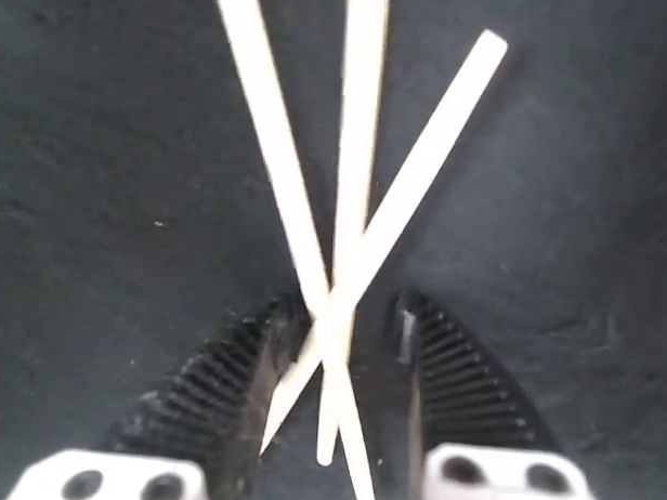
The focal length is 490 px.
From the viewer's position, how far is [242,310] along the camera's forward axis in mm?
126

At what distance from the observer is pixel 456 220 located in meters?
0.112

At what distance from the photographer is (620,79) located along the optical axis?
0.097m

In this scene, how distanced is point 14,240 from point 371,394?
0.100m

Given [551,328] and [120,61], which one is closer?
[120,61]

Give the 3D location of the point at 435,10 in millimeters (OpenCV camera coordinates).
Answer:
(19, -44, 91)

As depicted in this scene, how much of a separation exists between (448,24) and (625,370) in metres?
0.100

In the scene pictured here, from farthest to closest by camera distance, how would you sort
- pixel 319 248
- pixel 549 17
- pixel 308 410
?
pixel 308 410 > pixel 319 248 > pixel 549 17

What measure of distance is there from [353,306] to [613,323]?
0.065 metres

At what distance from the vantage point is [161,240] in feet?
0.385

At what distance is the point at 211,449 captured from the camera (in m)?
0.084

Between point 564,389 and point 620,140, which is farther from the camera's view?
point 564,389

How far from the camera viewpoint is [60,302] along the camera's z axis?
0.128 m

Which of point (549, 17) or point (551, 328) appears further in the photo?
point (551, 328)

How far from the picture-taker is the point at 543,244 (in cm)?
11.4

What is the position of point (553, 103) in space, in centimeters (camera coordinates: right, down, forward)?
(4.4, -2.9, 9.9)

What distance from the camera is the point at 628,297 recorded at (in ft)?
0.396

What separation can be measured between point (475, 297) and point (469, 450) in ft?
0.159

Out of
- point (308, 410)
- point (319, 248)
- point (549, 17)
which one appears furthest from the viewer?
point (308, 410)

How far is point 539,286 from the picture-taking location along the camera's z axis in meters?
0.120

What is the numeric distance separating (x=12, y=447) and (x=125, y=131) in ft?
0.385

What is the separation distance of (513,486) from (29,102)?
11.6 cm

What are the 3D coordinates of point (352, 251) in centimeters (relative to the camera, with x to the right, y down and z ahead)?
(0.4, 0.0, 11.6)
